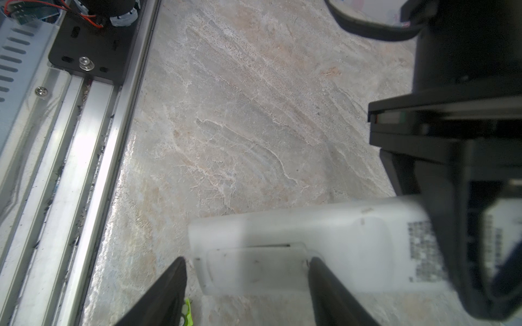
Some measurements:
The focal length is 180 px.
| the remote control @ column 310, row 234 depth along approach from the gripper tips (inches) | 0.4 |
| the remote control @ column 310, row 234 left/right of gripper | right |
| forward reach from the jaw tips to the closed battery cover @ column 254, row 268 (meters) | 0.006 |
